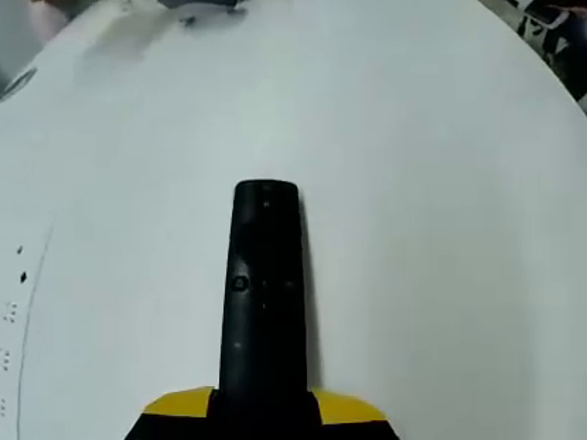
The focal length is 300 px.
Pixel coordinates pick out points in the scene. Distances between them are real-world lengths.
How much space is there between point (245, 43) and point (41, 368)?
14.55 inches

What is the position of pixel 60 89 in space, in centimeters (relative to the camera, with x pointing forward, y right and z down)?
(33.2, -36.0, -21.6)

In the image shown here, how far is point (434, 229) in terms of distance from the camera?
16.9cm

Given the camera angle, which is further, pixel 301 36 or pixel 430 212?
pixel 301 36

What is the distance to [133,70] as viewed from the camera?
30.4 centimetres

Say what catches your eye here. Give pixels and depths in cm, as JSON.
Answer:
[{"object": "white round table", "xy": [478, 231], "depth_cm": 16.5}, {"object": "slim black plastic remote control", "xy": [263, 302], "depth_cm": 12.2}]

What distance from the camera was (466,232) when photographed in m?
0.17

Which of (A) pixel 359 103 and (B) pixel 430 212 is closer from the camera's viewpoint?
(B) pixel 430 212

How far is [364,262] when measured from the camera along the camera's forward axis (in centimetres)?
16.4

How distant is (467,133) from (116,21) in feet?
2.17

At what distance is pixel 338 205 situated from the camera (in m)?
0.18

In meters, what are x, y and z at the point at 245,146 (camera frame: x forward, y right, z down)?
(0.213, -0.034, -0.054)

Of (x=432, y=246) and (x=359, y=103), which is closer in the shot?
(x=432, y=246)

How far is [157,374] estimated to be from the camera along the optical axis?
5.57 inches

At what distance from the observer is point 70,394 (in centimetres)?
13.4

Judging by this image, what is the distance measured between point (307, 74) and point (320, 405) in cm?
25.3

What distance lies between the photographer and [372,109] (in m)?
0.22

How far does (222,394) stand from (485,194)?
198 millimetres
